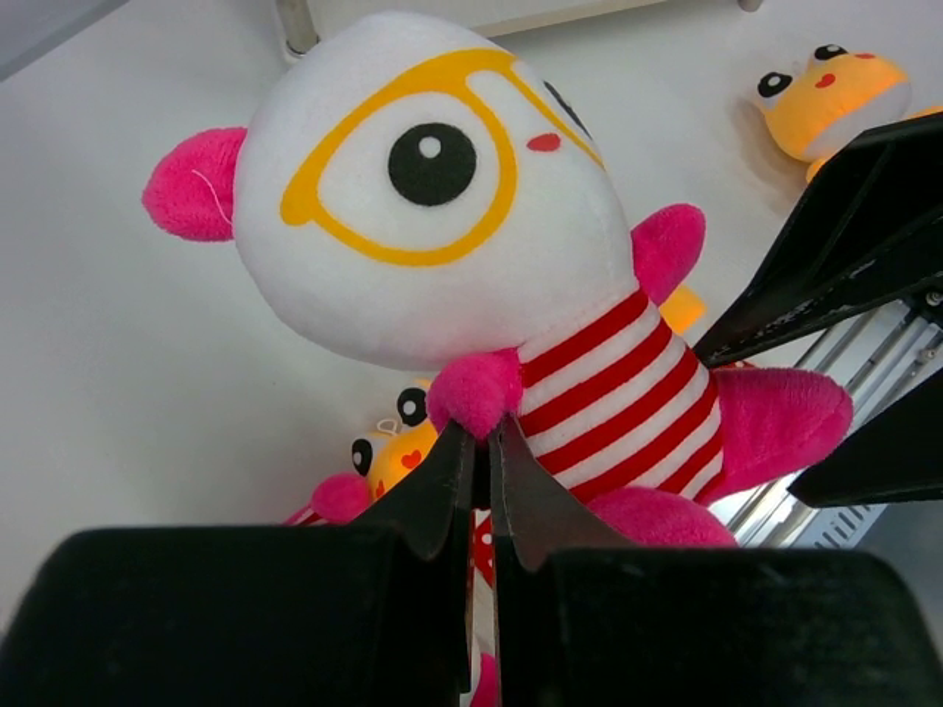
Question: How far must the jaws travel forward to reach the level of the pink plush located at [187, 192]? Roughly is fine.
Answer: Approximately 2 inches

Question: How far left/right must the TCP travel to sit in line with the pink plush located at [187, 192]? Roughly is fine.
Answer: Left 3 inches

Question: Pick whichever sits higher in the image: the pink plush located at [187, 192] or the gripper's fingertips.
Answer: The pink plush located at [187, 192]

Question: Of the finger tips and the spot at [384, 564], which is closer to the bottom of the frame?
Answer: The spot at [384, 564]

